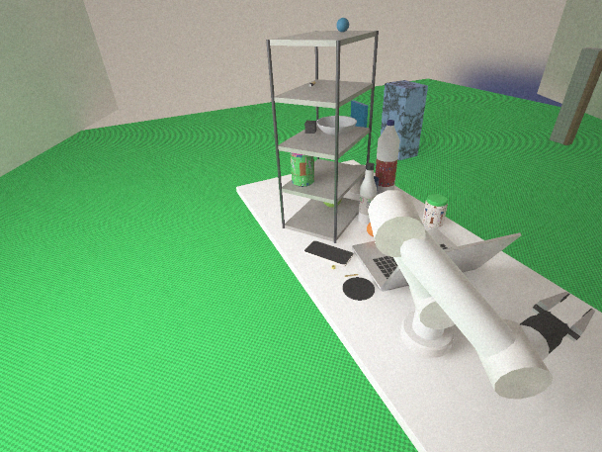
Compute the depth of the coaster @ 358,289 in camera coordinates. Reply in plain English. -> The distance from the camera to the coaster @ 358,289 comes out to 1.01 meters.
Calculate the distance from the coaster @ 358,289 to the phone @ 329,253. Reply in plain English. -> A straight line from the coaster @ 358,289 to the phone @ 329,253 would be 0.18 meters long.
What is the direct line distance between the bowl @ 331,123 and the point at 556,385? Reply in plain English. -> Taking depth into account, the bowl @ 331,123 and the point at 556,385 are 0.99 meters apart.
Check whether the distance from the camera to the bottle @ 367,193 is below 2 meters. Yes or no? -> yes
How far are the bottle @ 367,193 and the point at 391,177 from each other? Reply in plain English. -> As the crow flies, the bottle @ 367,193 to the point at 391,177 is 0.27 meters.
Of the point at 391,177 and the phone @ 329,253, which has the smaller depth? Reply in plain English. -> Between the phone @ 329,253 and the point at 391,177, the nearer to the camera turns out to be the phone @ 329,253.
